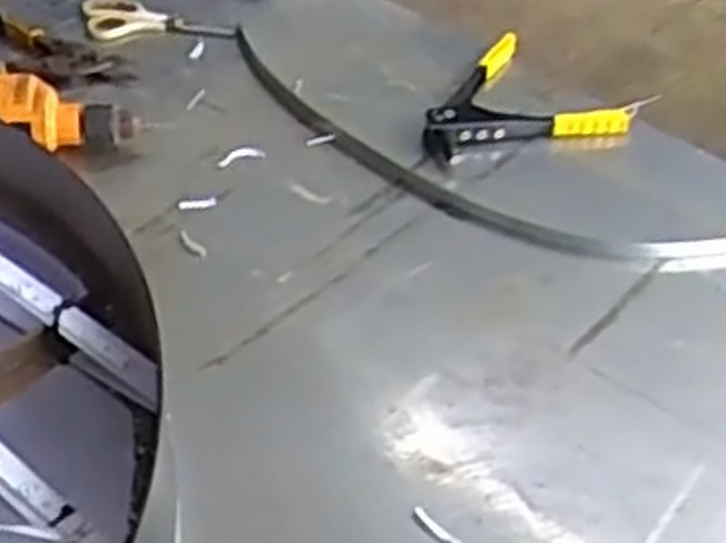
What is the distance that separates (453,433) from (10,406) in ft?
1.214

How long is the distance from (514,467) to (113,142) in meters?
0.574

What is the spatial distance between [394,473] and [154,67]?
25.94 inches

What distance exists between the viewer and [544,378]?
1.065 m

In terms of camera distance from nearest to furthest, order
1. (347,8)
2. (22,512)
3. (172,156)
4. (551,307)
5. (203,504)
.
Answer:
(22,512) < (203,504) < (551,307) < (172,156) < (347,8)

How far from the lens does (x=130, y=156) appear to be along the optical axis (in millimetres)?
1269

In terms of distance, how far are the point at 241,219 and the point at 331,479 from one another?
35.1cm

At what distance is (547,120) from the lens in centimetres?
140.3

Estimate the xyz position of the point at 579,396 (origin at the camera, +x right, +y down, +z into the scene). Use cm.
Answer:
(19.6, 11.3, 104.7)

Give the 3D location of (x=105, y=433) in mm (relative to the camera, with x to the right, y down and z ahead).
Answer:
(-198, 125, 893)

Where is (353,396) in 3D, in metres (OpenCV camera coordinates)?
(-0.009, 0.114, 1.055)

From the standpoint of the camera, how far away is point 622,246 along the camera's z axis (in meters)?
1.282

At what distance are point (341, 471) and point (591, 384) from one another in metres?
0.251

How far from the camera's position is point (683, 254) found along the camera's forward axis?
1.242 metres

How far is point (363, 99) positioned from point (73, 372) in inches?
23.48

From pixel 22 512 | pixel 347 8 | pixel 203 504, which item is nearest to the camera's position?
pixel 22 512

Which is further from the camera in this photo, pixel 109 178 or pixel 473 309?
pixel 109 178

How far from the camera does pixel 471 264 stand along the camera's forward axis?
3.861 ft

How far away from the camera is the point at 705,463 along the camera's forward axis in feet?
3.265

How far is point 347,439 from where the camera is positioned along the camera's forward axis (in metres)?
1.007

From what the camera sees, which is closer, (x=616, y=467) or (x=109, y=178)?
(x=616, y=467)

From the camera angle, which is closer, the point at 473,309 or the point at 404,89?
the point at 473,309

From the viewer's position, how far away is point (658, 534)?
0.940 m
